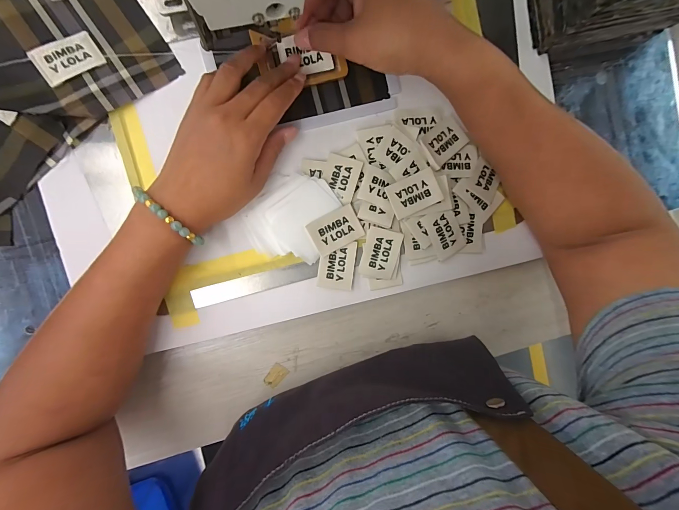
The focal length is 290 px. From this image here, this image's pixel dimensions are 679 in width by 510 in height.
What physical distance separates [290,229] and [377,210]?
8.5cm

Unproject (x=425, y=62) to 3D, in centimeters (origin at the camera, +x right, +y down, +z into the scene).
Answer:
(6.5, -14.5, 22.0)

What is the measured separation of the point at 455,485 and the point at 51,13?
484 millimetres

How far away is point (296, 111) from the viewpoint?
10.94 inches

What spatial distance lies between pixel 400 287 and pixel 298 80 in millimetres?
216

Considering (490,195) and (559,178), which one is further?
(490,195)

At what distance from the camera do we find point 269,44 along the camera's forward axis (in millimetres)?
270

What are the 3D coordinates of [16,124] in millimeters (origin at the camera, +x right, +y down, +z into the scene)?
(-284, -114, 257)

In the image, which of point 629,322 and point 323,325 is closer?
point 629,322

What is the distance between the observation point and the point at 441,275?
30.6 centimetres

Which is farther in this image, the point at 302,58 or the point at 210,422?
the point at 210,422

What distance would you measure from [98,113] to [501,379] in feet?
1.305

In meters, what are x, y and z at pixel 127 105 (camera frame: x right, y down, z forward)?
(-0.190, -0.133, 0.262)

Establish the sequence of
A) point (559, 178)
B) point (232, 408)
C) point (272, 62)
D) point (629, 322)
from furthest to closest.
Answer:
1. point (232, 408)
2. point (272, 62)
3. point (559, 178)
4. point (629, 322)

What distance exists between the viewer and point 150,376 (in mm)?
292

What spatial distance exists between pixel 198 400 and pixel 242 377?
52 millimetres

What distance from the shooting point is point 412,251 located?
0.295m

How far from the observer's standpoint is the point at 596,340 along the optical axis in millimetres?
223

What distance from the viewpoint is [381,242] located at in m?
0.289

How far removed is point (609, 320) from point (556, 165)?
4.83 inches

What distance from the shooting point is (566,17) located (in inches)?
10.11

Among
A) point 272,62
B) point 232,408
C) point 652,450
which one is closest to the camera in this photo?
point 652,450

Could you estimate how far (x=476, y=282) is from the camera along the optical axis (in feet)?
1.065
